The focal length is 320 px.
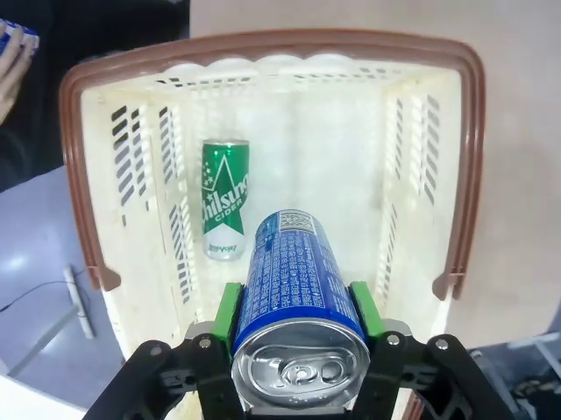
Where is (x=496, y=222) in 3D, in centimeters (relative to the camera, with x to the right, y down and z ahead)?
(29.3, 1.0, 36.1)

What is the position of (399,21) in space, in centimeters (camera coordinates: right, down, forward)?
(13.8, -22.4, 30.1)

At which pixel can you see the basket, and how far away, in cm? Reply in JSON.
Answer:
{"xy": [264, 48], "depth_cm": 14.3}

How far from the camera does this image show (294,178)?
36.7 cm

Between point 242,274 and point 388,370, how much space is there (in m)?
0.338

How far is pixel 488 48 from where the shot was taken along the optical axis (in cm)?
29.5

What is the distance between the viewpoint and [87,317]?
1580 millimetres

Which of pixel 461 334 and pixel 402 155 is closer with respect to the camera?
pixel 402 155

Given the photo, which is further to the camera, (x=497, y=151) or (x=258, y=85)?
(x=497, y=151)

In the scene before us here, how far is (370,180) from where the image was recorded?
35.9 centimetres

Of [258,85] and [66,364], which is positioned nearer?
[258,85]

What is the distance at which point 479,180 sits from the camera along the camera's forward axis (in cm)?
15.4

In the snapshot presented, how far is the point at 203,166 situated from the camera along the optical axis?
0.330 meters

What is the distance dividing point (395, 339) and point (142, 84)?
213 millimetres

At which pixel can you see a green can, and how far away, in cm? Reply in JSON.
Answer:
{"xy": [225, 199], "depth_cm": 33.2}

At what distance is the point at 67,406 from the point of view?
1.974 ft

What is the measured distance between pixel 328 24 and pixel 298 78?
4.75 inches

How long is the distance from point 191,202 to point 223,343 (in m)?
0.295

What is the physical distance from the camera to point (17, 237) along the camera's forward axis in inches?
58.26
